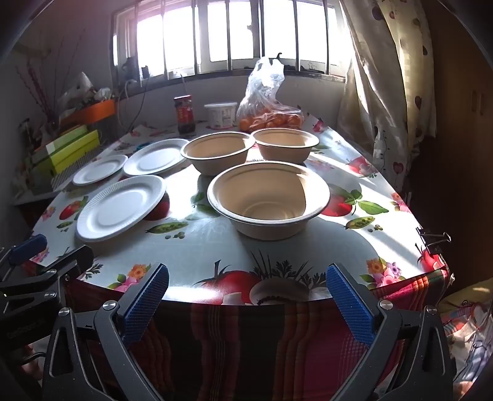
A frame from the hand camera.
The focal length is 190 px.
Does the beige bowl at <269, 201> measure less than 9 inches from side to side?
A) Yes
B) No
A

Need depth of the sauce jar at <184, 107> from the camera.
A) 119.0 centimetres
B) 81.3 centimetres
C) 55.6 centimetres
C

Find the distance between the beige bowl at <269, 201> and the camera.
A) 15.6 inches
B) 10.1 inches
B

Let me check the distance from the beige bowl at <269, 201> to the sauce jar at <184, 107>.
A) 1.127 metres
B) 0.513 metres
B

